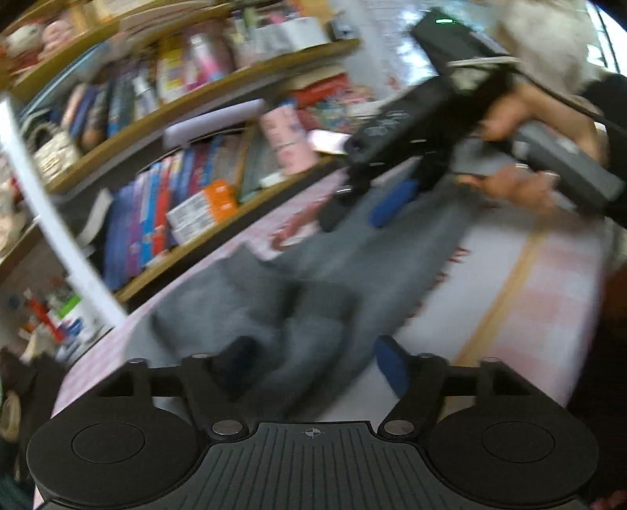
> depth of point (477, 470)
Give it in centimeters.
4.1 centimeters
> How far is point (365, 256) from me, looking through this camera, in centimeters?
25.7 centimeters
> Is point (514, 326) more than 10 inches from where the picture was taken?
no
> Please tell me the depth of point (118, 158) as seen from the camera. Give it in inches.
21.6 inches
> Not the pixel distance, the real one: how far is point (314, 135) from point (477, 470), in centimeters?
78.9 centimeters
